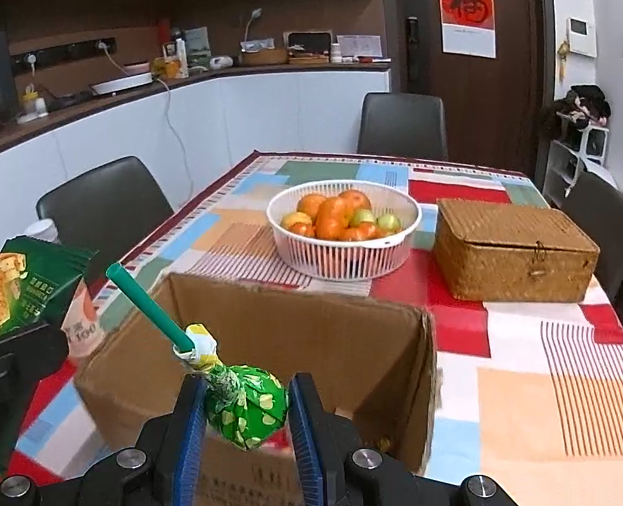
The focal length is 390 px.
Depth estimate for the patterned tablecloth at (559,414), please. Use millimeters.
352 mm
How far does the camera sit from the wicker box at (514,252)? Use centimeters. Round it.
49 cm
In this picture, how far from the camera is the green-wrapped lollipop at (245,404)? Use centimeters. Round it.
10 cm
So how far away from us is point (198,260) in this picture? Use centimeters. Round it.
65 cm
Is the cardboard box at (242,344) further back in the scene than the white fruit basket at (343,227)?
No
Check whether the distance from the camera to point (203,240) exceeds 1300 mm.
No
